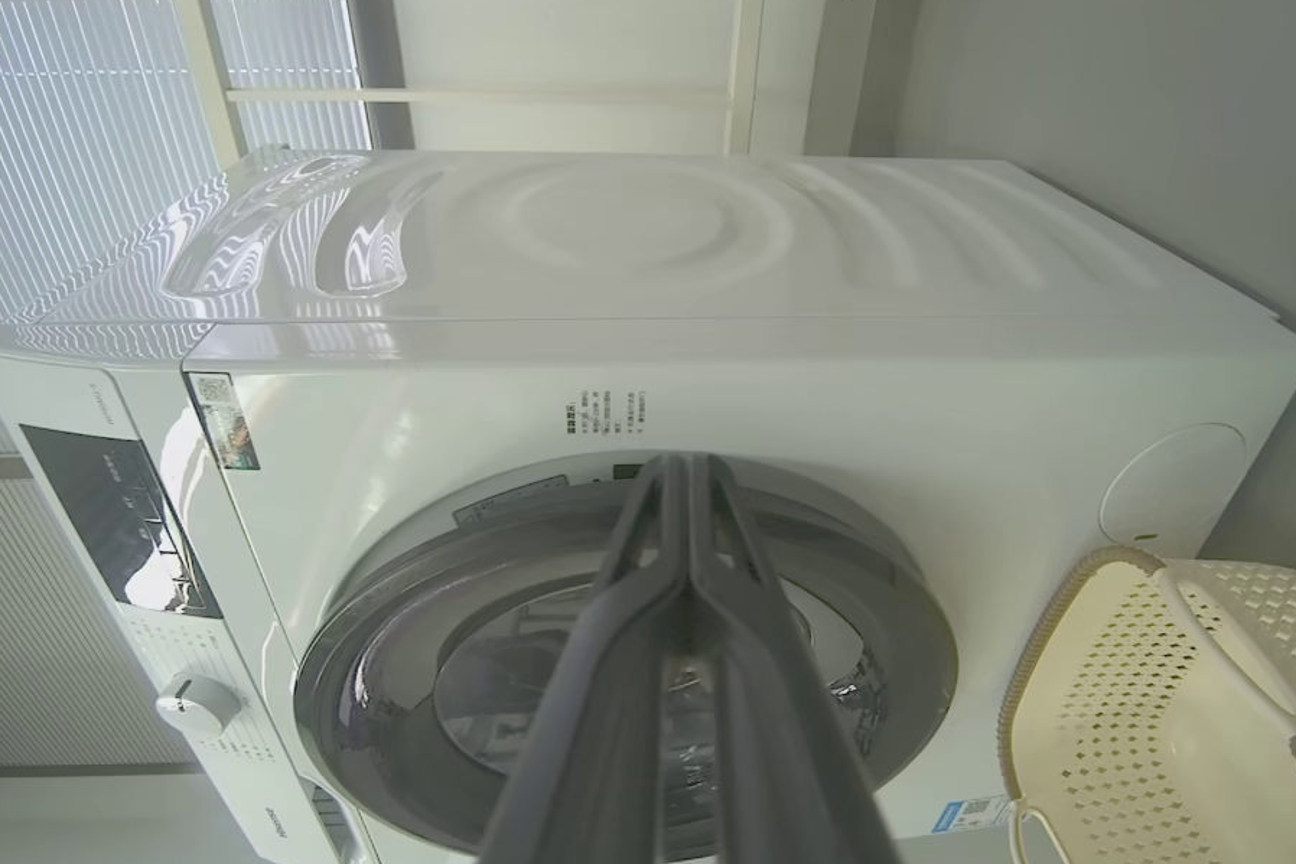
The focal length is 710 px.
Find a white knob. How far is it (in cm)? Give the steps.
Location: (198, 708)
Edge pixels: (168, 684), (228, 724)
Size in the image = sqrt((228 - 168)^2 + (724 - 684)^2) = 72 px
Actual size: about 5.3 cm
Depth = focal length * actual size / size in the image = 710 * 5.3 / 72 = 52.3 cm
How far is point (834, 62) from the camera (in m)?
1.17
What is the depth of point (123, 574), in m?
0.45
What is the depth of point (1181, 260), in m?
0.56
